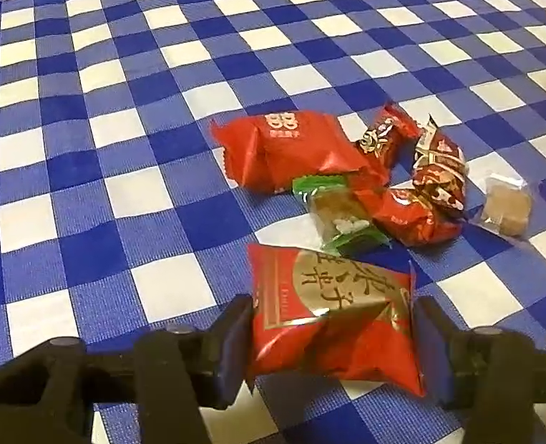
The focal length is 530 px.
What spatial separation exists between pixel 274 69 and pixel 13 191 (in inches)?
6.66

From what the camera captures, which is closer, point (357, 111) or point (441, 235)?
point (441, 235)

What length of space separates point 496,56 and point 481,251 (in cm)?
19.0

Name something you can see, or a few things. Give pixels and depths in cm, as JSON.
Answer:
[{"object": "red packet", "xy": [333, 318], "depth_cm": 13.9}]

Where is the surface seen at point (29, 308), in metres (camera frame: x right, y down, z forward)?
(-0.099, 0.036, 0.199)

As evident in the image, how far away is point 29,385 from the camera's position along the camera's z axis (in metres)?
0.083

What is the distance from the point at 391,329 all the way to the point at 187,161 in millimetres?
152

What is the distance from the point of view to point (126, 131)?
27.5 cm

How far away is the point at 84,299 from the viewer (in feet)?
0.671

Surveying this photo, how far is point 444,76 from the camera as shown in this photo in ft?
1.054

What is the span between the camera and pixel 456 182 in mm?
234

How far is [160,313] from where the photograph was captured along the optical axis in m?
0.203

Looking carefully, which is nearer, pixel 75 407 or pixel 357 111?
pixel 75 407

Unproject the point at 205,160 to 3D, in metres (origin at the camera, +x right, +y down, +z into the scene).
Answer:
(-0.034, -0.030, 0.262)

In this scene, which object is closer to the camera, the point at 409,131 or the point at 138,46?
the point at 409,131

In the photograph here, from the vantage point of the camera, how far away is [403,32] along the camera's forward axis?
0.357 metres

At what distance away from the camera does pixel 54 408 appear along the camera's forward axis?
0.073 meters

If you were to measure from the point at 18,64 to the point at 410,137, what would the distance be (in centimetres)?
25.7
